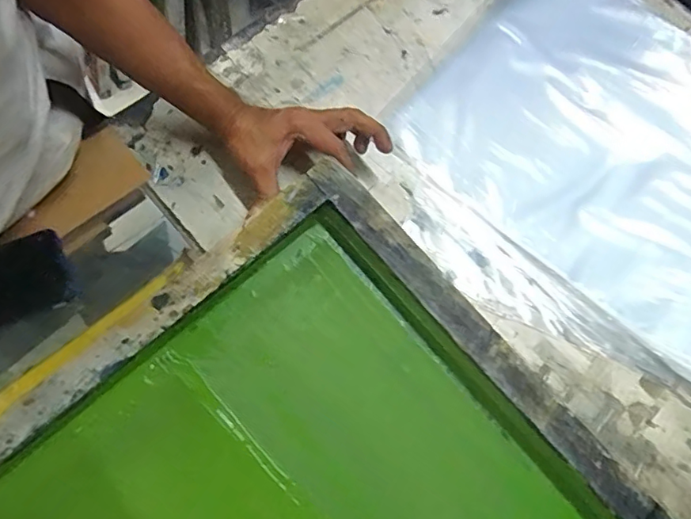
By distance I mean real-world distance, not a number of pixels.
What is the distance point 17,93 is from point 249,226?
0.20m

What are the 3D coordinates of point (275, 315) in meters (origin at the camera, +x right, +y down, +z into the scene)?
(-0.066, 0.051, 0.489)

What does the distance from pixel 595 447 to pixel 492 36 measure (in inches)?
17.60

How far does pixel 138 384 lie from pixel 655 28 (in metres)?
0.69

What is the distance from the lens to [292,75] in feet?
1.85

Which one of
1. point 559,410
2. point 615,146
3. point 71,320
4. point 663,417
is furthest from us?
point 71,320

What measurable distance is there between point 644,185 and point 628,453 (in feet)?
0.89

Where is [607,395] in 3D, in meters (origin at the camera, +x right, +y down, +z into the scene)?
(0.250, 0.128, 0.513)

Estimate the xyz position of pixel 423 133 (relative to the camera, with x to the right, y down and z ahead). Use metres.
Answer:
(0.085, -0.138, 0.557)

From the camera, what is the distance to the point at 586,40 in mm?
595

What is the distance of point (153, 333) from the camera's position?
1.405ft

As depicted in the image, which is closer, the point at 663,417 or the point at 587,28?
the point at 663,417

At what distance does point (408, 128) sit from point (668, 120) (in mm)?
295

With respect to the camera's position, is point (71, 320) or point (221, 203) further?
point (71, 320)

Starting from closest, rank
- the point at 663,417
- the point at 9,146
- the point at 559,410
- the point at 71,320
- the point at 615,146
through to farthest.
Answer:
the point at 9,146 → the point at 559,410 → the point at 663,417 → the point at 615,146 → the point at 71,320

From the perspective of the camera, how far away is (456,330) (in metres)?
0.47

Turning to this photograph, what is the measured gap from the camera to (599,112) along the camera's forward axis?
57.7 cm

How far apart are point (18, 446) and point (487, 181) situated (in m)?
0.48

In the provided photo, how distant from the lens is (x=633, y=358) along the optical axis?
20.50 inches

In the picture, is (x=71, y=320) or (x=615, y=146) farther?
(x=71, y=320)

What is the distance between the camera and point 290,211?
46.5 cm

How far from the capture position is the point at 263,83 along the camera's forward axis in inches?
21.98

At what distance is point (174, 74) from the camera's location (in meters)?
0.45
